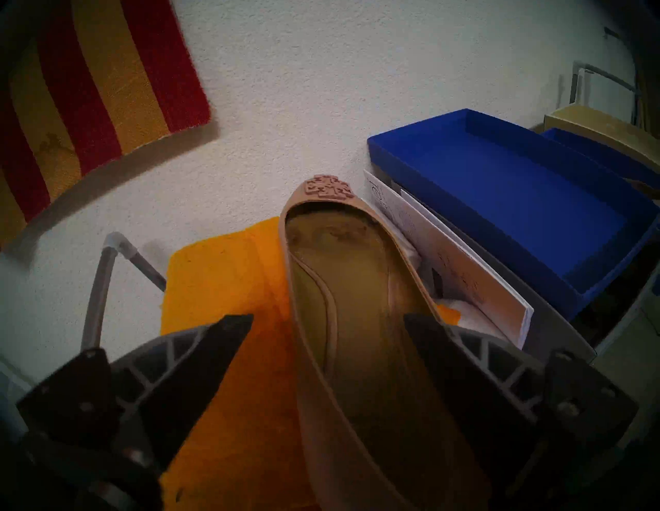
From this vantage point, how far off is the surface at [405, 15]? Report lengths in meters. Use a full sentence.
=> The distance from the camera to the surface at [405, 15] is 0.252 meters.
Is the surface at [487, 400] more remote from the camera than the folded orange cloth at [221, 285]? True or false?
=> False
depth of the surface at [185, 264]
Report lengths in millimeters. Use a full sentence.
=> The surface at [185, 264] lies at roughly 206 millimeters from the camera.
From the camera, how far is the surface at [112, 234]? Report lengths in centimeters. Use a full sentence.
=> Measured from the camera, the surface at [112, 234] is 21.9 centimeters away.
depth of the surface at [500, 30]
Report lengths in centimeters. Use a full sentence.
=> The estimated depth of the surface at [500, 30] from the camera is 30.1 centimeters.
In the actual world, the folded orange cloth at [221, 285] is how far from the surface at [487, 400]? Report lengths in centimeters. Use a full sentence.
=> The surface at [487, 400] lies at a distance from the folded orange cloth at [221, 285] of about 17.5 centimeters.
